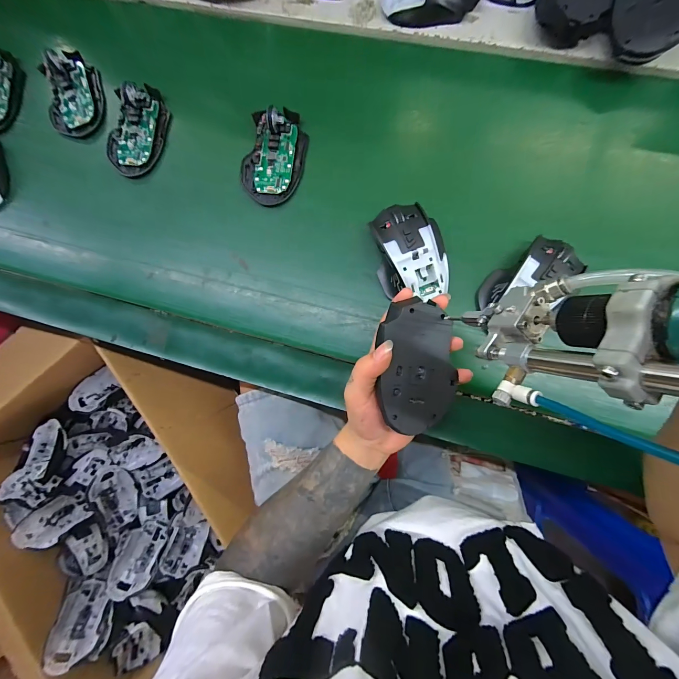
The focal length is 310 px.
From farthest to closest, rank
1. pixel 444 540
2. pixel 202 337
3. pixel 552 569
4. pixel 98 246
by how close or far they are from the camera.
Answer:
pixel 98 246 > pixel 202 337 > pixel 444 540 > pixel 552 569

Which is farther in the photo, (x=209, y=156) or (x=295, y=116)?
(x=209, y=156)

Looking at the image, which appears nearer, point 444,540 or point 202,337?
point 444,540

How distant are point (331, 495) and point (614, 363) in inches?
10.48

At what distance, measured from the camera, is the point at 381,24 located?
38.6cm

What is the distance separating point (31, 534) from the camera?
548 millimetres

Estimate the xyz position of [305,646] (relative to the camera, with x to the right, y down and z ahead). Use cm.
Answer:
(-2.4, 21.8, 22.0)

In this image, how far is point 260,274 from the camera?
0.372 meters

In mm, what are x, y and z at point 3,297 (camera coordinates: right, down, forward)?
(-415, -52, 383)

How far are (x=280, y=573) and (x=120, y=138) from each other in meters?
0.544

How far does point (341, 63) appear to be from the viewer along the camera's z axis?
474 millimetres

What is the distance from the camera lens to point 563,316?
0.160 meters

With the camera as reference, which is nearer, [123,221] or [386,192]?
[123,221]

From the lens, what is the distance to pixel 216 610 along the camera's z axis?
27.5 cm

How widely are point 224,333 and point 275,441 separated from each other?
0.156 m

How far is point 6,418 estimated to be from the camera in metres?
0.552

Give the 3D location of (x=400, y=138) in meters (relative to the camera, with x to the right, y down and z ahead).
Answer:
(0.102, -0.339, 0.524)

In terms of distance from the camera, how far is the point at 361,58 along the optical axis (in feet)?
1.534

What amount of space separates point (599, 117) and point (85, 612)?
3.616 ft

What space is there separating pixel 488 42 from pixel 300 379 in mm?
454

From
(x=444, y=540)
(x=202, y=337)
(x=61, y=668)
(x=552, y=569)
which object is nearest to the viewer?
(x=552, y=569)

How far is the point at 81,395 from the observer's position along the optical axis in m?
0.601

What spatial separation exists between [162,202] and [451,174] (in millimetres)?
450
